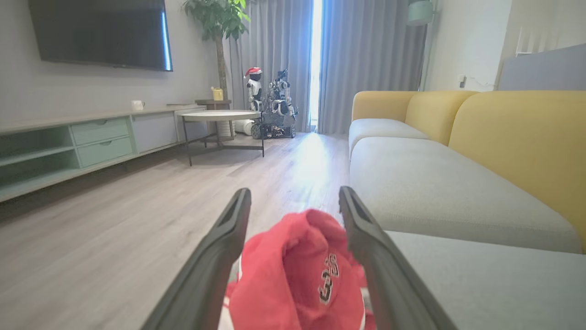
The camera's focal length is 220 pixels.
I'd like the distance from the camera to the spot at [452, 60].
In camera coordinates, the spot at [452, 60] has a depth of 221 centimeters.
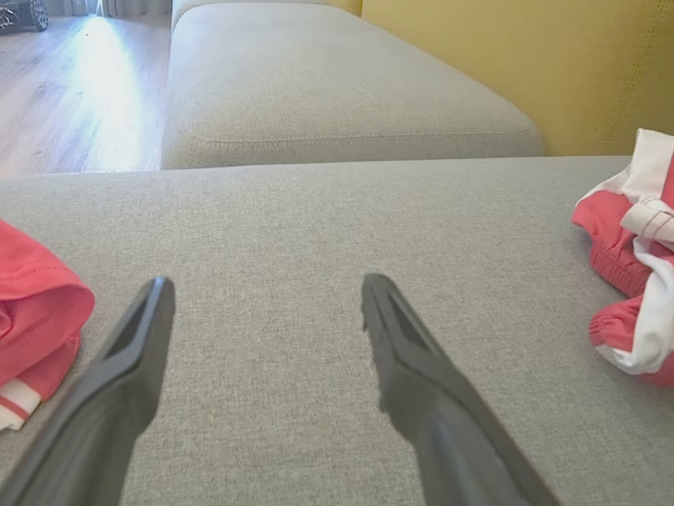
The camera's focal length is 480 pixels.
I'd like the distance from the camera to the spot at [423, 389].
In camera coordinates, the spot at [423, 389] has a depth of 8 centimeters.
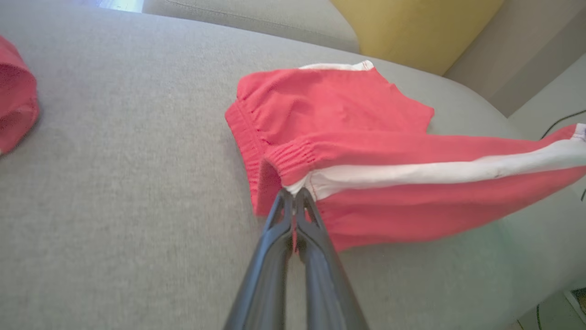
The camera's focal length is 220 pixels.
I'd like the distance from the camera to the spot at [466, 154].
In camera coordinates, the spot at [466, 154] has a depth of 15 centimeters.
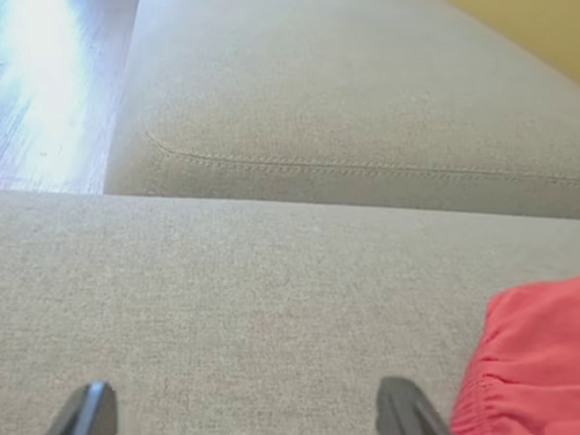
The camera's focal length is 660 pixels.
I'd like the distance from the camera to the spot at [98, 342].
In camera coordinates, the spot at [98, 342] has a depth of 26 centimeters.
